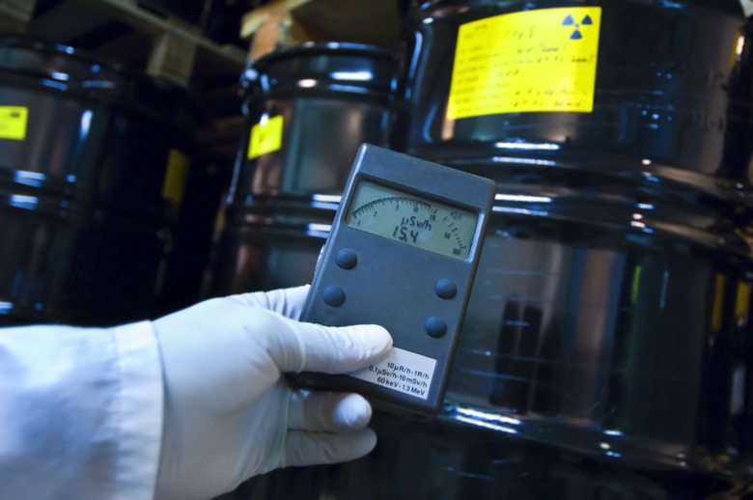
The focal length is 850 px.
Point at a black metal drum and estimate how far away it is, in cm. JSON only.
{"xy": [298, 157], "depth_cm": 292.1}
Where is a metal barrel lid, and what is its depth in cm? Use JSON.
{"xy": [324, 68], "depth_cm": 297.3}
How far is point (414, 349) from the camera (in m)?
1.89
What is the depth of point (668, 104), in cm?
219.9
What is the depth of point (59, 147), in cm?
327.0
